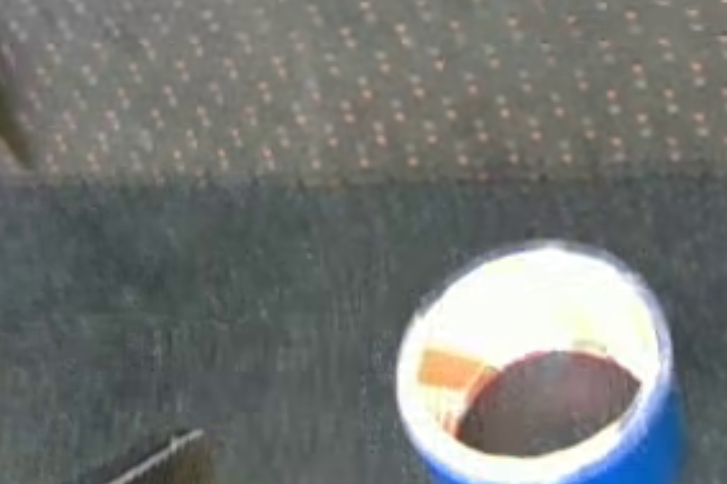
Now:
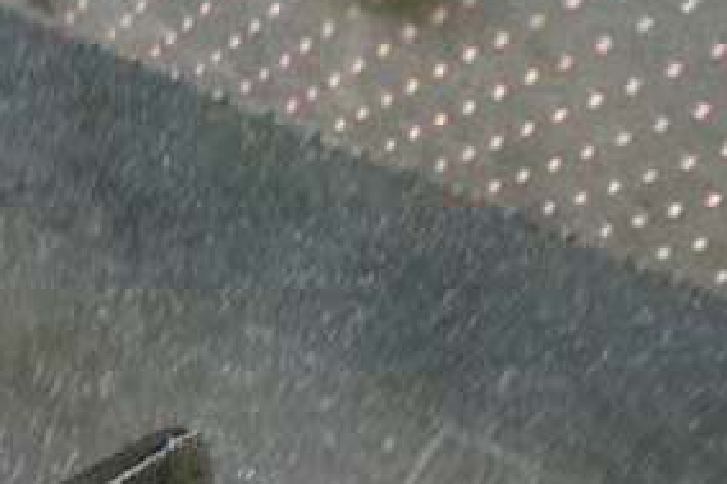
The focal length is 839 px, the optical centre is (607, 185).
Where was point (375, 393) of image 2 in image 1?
hidden
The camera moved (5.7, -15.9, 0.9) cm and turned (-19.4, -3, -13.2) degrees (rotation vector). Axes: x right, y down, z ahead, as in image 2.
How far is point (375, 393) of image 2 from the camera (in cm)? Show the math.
Match in image 1: hidden, so can't triangulate
Depth ≈ 31.9 cm
